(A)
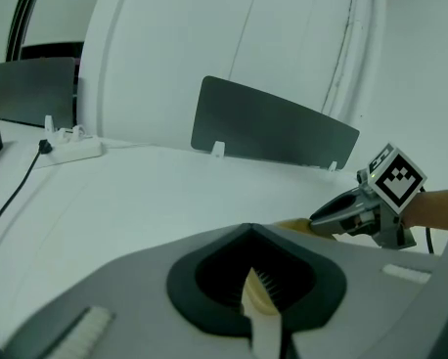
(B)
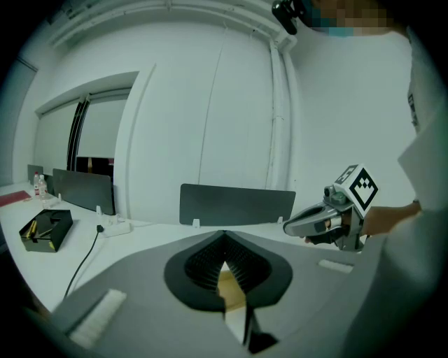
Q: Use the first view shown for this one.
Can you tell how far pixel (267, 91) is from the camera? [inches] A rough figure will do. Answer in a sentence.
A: The distance from the camera to pixel (267, 91) comes out to 20 in.
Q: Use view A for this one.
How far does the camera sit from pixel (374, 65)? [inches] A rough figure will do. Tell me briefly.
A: By my estimate, pixel (374, 65) is 15 in from the camera.
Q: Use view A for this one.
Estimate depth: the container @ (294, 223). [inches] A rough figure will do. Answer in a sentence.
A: The range from the camera to the container @ (294, 223) is 9 in.
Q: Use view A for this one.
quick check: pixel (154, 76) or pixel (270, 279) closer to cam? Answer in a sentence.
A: Of pixel (154, 76) and pixel (270, 279), nearest the camera position is pixel (270, 279).
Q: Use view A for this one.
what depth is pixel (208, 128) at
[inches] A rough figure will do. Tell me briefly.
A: The camera is separated from pixel (208, 128) by 18 in.
